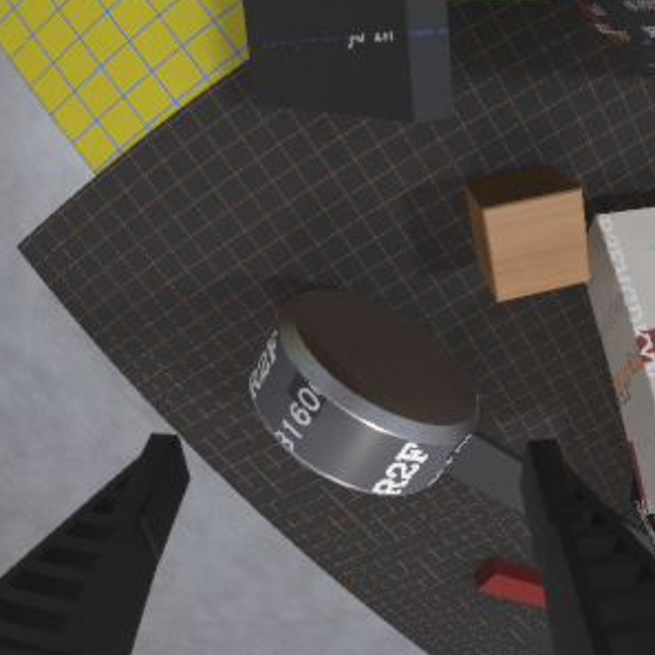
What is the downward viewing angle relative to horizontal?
about 61°
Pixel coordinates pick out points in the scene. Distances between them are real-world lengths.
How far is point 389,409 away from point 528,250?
about 8 centimeters
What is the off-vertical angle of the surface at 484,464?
about 90°
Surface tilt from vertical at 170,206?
about 90°
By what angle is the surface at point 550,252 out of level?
about 0°
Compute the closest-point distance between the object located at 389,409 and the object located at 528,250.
about 3 centimeters
